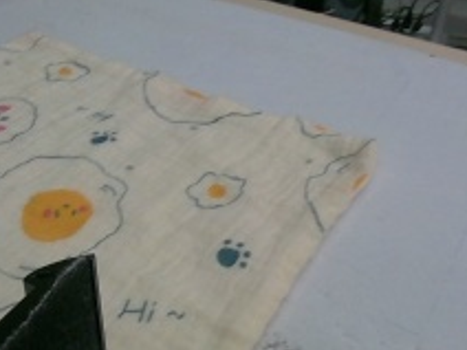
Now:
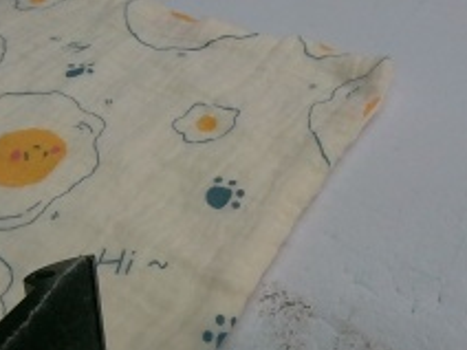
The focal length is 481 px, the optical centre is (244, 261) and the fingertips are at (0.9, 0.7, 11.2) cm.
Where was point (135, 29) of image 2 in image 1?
[153, 103]
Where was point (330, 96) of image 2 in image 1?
[324, 170]
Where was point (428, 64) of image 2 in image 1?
[408, 147]
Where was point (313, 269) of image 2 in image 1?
[310, 323]
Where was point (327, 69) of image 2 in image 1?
[321, 146]
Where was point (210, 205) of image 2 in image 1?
[220, 264]
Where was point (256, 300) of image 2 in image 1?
[261, 348]
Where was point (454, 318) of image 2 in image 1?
out of view
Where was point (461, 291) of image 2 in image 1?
[435, 345]
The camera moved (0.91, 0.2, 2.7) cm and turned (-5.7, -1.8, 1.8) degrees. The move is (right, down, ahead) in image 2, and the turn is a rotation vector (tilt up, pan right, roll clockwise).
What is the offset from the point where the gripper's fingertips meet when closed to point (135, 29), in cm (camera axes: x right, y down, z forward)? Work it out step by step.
Match in image 1: (153, 103)
Lens distortion: small
Without the rotation = (153, 103) rotated by (5.7, 1.8, -1.8) degrees = (160, 52)
Parallax in x = 160 − 135 = 25 px
Pixels from centre = 160 − 244 = -84 px
Depth = (focal length × move right − pixels from centre × move ahead) ÷ parallax = (481 × 0.91 − (-84) × 2.7) ÷ 25 = (437.71 − (-226.8)) ÷ 25 = 664.51 ÷ 25 = 26.6 cm
Right of the camera = (x − centre x) × depth ÷ focal length = (135 − 244) × 26.6 ÷ 481 = -6.0 cm
Down from the camera = (y − centre y) × depth ÷ focal length = (29 − 261) × 26.6 ÷ 481 = -12.8 cm
From the fingertips = (right, down, depth) − fingertips = (-6.0, -12.8, 26.6) − (0.9, 0.7, 11.2) = (-6.9, -13.5, 15.4) cm
Between the fingers? no
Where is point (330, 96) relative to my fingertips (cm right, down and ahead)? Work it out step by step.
Match in image 1: (324, 170)
Lens distortion: small, but the shift is too small to rely on once the turn is undone
Depth by eye ≈ 22.5 cm
Right of the camera = (x − centre x) × depth ÷ focal length = (330 − 244) × 22.5 ÷ 481 = 4.0 cm
Down from the camera = (y − centre y) × depth ÷ focal length = (96 − 261) × 22.5 ÷ 481 = -7.7 cm
From the fingertips = (right, down, depth) − fingertips = (4.0, -7.7, 22.5) − (0.9, 0.7, 11.2) = (3.1, -8.4, 11.3) cm
Between the fingers? no
